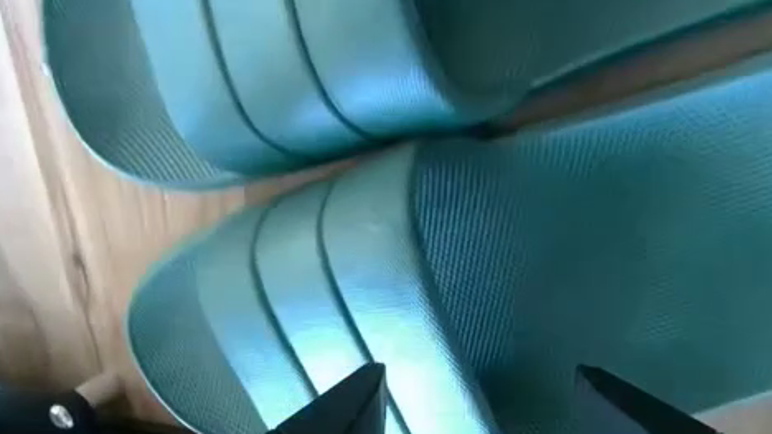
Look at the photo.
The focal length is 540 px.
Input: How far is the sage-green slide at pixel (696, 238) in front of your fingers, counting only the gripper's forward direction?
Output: 4.2 centimetres
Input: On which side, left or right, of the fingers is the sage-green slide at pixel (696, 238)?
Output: Right
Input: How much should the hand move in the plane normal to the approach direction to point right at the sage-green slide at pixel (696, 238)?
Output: Right by 5.8 centimetres / up by 2.2 centimetres
